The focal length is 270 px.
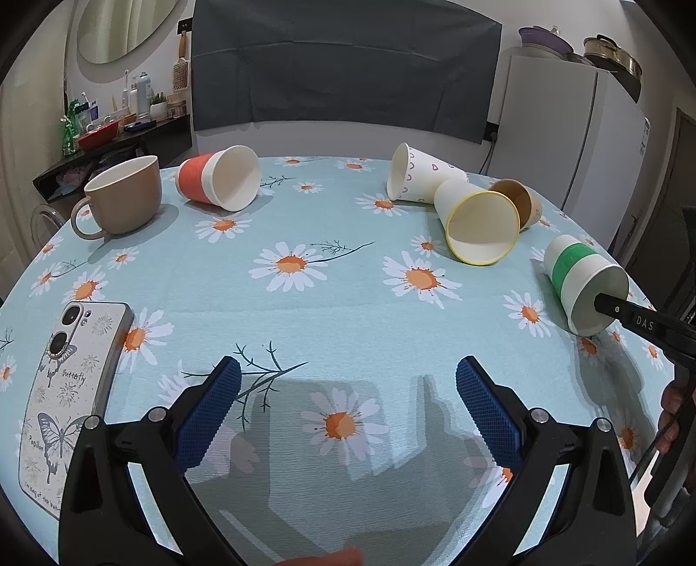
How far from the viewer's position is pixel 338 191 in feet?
1.077

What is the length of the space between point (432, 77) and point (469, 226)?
0.891 m

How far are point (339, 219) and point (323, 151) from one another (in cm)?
77.6

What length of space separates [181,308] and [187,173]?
17.5 cm

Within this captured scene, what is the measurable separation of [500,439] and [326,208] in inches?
10.63

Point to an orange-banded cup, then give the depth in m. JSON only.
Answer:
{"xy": [218, 183], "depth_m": 0.238}

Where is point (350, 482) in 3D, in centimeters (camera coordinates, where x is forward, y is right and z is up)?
(9.8, 0.2, -9.0)

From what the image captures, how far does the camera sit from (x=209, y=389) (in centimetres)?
8.0

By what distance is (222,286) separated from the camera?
0.601 ft

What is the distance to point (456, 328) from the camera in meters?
0.175

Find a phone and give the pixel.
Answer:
[65,392]

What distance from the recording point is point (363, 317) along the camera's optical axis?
17.5 centimetres

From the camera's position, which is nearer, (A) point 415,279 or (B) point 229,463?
(B) point 229,463

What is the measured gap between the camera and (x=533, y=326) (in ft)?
0.593

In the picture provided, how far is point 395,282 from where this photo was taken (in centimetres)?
20.5

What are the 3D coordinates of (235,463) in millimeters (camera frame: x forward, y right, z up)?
(97, -52, -84)

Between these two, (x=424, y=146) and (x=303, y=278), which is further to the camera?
(x=424, y=146)

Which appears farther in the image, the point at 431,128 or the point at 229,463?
the point at 431,128

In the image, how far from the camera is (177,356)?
135mm

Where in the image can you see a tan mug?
(122, 196)
